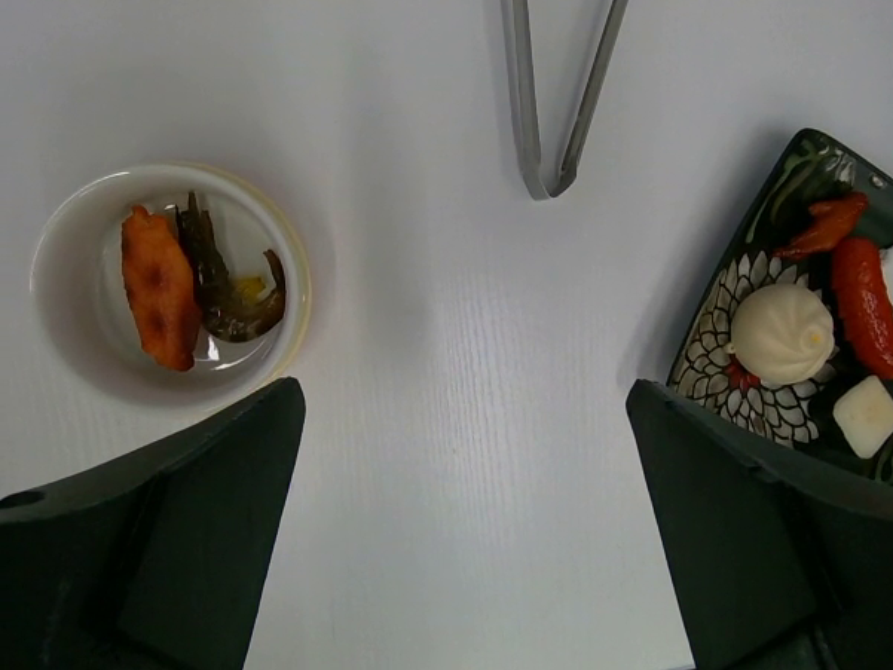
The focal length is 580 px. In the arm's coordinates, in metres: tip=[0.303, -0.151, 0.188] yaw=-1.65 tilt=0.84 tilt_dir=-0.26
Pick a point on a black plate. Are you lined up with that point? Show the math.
Black plate: pixel (817, 168)
Where the gripper would land, going straight down: (408, 340)
Gap right in the picture: about 0.237 m
Gap up in the picture: about 0.105 m
Picture right, in the arm's axes = (cos(yaw), sin(yaw)) = (cos(-1.65), sin(-1.65)) = (-0.079, -0.997)
Picture up, in the arm's axes = (-sin(yaw), cos(yaw)) = (0.997, -0.079)
Move = gap right * picture right + gap up * picture up = 0.237 * (-0.079, -0.997) + 0.105 * (0.997, -0.079) = (0.086, -0.245) m
Goal = tip + move = (0.303, -0.151) + (0.086, -0.245) = (0.389, -0.396) m
Distance to move = sqrt(0.086^2 + (-0.245)^2) = 0.260 m
Lined up (within 0.02 m)? 0.260 >= 0.02, so no
